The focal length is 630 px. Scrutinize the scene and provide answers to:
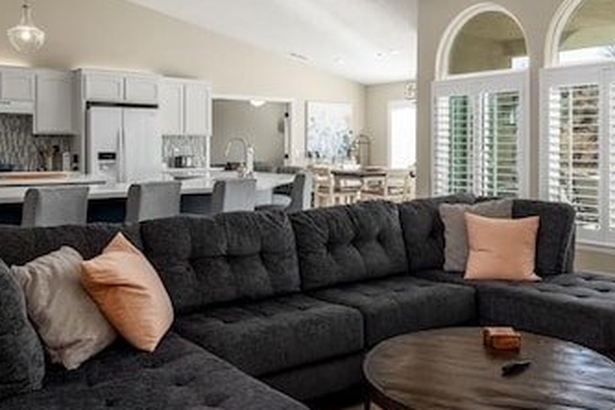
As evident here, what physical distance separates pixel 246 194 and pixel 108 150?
4171mm

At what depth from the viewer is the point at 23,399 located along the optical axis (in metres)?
2.01

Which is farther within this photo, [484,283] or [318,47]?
[318,47]

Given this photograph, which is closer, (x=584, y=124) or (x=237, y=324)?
(x=237, y=324)

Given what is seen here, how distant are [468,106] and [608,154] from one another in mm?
1559

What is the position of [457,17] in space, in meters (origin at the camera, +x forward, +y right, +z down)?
(5.93, 1.48, -1.85)

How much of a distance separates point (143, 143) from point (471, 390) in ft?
23.8

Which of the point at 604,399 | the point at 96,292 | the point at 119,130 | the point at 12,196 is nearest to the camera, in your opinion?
the point at 604,399

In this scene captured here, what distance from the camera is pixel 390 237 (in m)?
3.79

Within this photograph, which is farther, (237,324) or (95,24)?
(95,24)

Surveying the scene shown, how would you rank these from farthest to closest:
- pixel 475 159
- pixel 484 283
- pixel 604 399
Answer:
pixel 475 159
pixel 484 283
pixel 604 399

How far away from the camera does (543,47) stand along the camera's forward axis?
5.09m

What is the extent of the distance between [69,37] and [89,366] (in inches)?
288

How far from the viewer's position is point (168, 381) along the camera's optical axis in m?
2.16

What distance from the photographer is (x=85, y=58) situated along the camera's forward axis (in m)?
8.72

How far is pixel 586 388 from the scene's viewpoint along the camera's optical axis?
6.69 feet

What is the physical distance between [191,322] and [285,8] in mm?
5838

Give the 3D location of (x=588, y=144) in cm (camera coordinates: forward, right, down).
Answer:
(481, 225, -48)

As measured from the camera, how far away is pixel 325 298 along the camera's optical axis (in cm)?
321

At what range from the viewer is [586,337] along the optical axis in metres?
2.96

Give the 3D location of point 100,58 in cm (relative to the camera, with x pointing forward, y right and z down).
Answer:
(884, -285, -206)

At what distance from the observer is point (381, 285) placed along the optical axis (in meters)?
3.50

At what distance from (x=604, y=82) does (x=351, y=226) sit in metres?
2.51
